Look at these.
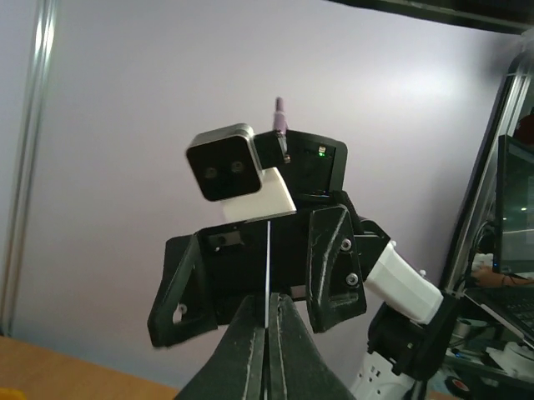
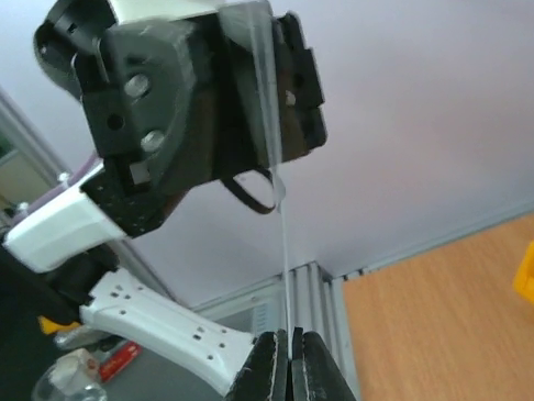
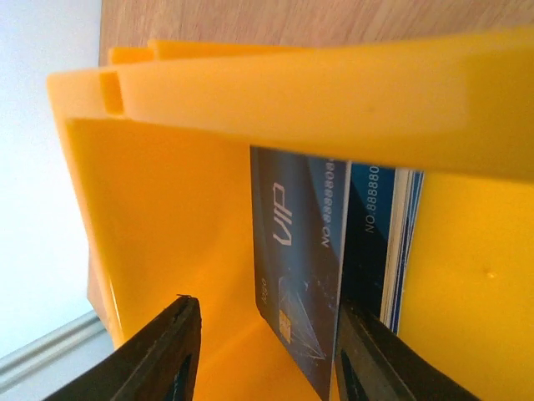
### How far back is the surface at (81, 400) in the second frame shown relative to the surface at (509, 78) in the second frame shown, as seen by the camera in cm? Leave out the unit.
17.3

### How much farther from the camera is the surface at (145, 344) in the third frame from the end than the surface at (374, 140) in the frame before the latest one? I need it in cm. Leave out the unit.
12.3

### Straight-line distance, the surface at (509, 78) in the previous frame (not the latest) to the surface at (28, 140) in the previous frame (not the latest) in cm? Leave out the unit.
72.5

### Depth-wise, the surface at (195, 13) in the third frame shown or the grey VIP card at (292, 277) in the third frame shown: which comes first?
grey VIP card at (292, 277) in the third frame shown

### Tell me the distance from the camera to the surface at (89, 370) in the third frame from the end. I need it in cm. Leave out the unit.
74.1

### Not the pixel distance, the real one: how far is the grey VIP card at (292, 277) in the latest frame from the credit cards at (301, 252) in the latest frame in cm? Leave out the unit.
1.2

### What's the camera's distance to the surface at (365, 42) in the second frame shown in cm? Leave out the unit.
59.4

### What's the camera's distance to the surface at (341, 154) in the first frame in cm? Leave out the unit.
30.3

